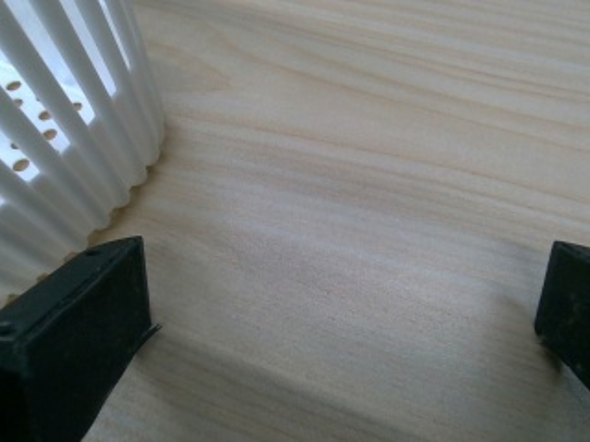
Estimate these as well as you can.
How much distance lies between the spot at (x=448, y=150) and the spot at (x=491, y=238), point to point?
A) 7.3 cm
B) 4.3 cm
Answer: B
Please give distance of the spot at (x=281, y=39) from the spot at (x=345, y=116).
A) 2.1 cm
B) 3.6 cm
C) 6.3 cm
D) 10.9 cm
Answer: C
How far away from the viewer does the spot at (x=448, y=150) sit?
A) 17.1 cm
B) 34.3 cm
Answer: A
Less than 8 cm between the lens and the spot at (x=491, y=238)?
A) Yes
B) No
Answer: B
